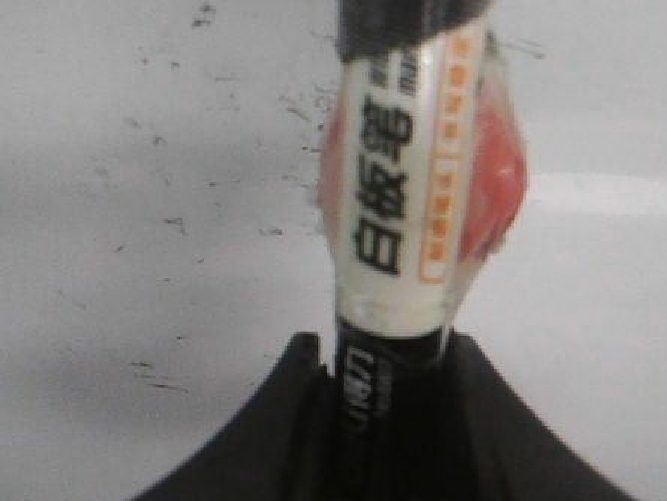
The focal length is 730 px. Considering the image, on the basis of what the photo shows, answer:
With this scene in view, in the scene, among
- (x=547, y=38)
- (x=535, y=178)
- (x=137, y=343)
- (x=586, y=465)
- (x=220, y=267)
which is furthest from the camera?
(x=137, y=343)

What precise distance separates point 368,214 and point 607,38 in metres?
0.106

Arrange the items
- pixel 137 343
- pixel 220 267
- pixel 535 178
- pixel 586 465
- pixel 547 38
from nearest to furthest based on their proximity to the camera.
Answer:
pixel 586 465
pixel 547 38
pixel 535 178
pixel 220 267
pixel 137 343

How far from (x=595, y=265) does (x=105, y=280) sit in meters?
0.150

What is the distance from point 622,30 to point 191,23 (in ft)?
0.331

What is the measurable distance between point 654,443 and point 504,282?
10.4 cm

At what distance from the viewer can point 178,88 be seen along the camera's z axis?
0.614 feet

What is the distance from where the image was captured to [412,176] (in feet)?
0.293

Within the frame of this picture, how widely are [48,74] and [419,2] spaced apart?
0.137 m

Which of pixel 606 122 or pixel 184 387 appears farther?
pixel 184 387

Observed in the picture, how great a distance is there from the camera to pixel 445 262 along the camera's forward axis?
9.9 cm

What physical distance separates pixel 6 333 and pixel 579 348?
19.0 centimetres

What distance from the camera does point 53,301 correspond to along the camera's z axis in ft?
0.801

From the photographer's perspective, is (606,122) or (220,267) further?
(220,267)

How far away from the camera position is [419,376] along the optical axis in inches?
4.17

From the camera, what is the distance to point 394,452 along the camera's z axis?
0.359 ft

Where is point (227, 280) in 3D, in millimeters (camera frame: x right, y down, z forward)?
(-33, 9, 232)

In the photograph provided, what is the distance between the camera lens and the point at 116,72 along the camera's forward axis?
0.609 ft

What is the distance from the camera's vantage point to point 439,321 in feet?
0.343

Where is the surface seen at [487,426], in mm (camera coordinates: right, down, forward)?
(19, 21, 89)

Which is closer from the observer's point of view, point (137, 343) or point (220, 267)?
point (220, 267)

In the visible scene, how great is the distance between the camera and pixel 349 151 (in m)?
0.091

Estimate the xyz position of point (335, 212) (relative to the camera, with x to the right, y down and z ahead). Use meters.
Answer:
(0.000, -0.005, 0.098)
